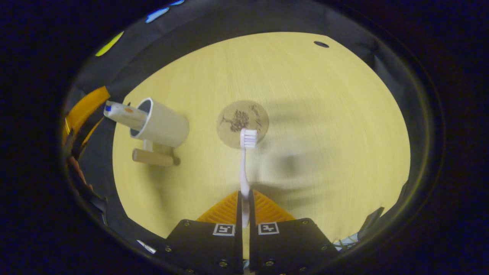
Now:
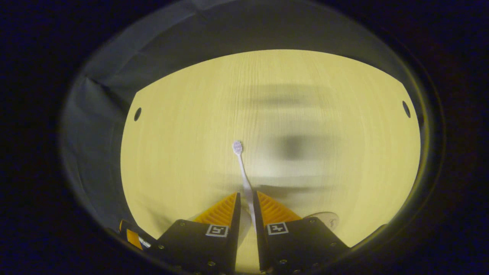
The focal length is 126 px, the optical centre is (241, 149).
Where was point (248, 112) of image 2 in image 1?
[188, 70]
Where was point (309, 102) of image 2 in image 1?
[215, 57]
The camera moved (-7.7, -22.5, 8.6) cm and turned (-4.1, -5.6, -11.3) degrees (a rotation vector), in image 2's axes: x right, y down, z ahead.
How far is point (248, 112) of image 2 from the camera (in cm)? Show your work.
In image 1: (188, 70)
Lens distortion: too large to triangulate
Depth by eye ≈ 16.0 cm
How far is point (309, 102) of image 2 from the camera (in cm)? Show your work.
In image 1: (215, 57)
Lens distortion: too large to triangulate
Depth by eye ≈ 13.8 cm
